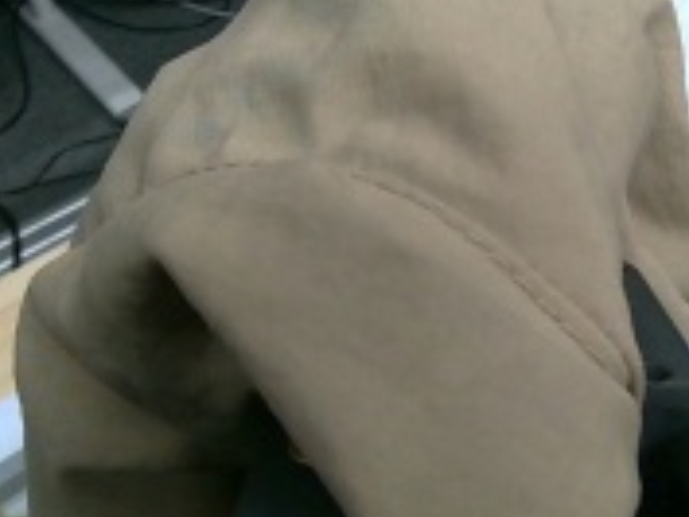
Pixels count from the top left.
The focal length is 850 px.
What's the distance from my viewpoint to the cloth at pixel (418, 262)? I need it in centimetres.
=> Around 6.8 cm
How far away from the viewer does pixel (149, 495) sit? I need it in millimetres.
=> Around 95 mm
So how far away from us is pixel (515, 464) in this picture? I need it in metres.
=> Around 0.065 m
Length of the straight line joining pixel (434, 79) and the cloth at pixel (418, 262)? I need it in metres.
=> Around 0.019 m
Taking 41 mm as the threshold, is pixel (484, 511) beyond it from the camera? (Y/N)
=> Y
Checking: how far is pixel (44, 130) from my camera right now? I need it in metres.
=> Around 1.623 m
